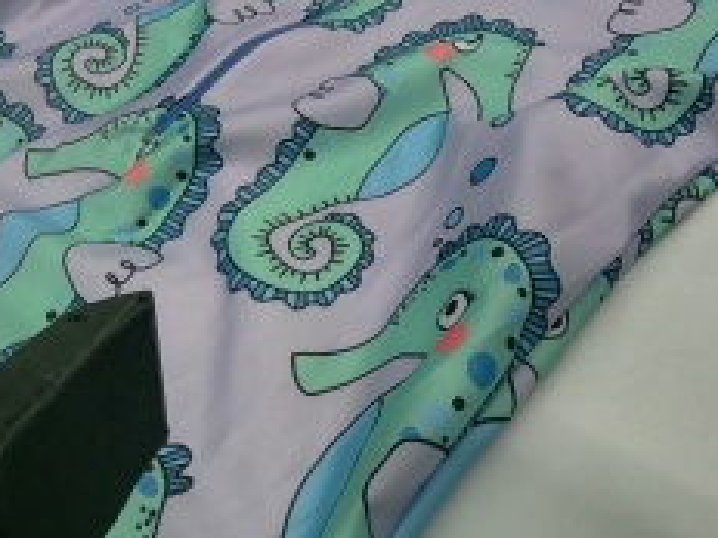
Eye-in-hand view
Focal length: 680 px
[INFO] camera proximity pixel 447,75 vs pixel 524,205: pixel 524,205
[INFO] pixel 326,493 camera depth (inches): 5.1
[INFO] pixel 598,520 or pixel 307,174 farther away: pixel 307,174
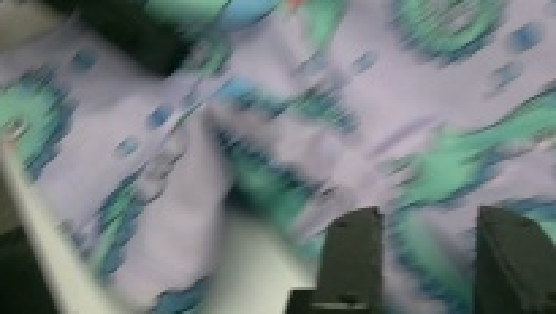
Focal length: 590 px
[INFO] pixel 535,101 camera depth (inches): 8.1
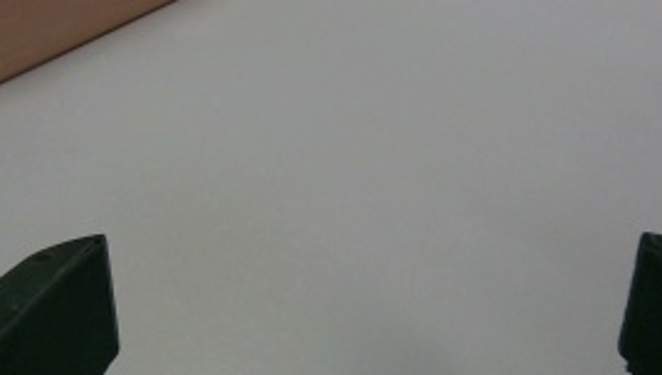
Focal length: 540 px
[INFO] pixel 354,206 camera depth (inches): 9.5
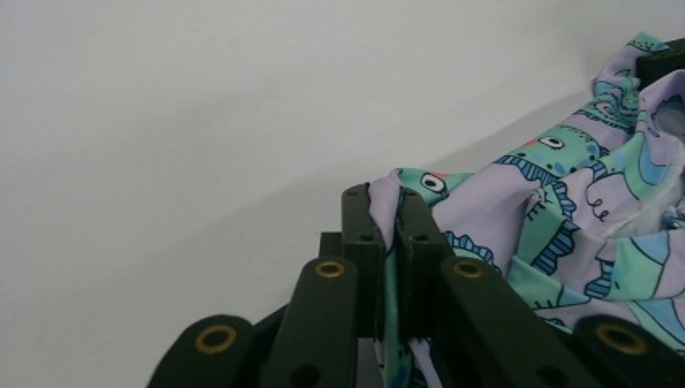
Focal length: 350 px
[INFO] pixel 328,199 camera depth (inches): 5.6
